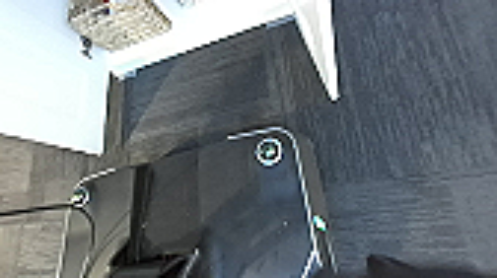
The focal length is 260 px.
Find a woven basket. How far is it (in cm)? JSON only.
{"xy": [119, 19], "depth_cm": 92.1}
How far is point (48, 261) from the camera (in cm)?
104.8
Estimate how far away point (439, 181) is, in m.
0.647
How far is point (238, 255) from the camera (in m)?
0.492
